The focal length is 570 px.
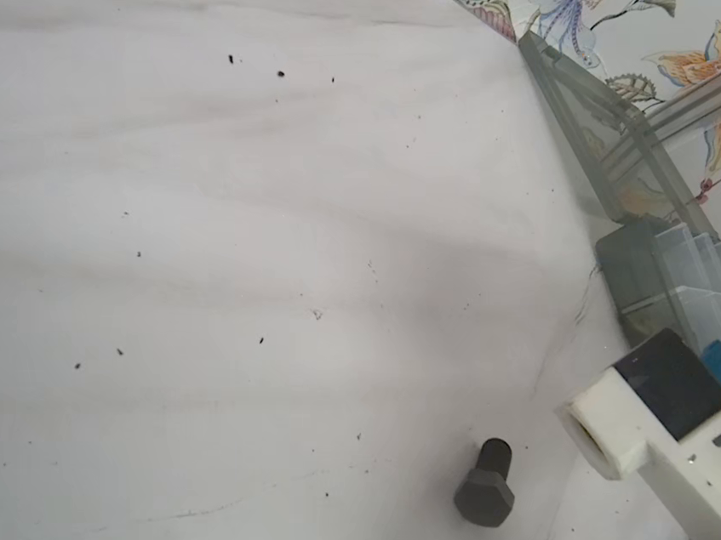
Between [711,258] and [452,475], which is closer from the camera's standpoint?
[452,475]

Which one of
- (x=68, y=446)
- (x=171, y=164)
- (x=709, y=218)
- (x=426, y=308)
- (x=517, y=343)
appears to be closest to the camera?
(x=68, y=446)

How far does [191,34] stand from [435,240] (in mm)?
162

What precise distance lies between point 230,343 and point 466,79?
316 mm

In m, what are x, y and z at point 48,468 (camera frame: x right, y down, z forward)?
(-0.088, 0.053, 0.159)

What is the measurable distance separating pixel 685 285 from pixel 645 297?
0.034m

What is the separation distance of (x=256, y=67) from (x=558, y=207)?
294 millimetres

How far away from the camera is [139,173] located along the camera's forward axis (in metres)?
0.218

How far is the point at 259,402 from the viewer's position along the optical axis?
8.42 inches

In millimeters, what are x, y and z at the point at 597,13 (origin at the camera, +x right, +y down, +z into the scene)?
(255, -256, 633)

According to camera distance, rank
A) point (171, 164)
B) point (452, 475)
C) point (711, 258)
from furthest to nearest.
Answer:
point (711, 258)
point (452, 475)
point (171, 164)

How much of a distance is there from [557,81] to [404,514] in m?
0.477

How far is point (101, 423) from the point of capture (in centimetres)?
17.4

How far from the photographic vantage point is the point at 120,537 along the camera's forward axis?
16.4 centimetres

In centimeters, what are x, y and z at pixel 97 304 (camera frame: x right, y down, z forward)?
(-8.6, 1.1, 18.8)

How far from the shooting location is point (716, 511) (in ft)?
0.572

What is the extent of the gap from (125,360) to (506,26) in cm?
54.0

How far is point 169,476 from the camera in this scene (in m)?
0.181

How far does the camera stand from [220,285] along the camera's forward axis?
0.223 meters

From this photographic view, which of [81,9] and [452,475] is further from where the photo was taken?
[452,475]

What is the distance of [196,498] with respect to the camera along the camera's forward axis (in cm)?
18.3

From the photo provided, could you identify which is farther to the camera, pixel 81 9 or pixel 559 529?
pixel 559 529

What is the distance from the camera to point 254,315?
0.228m
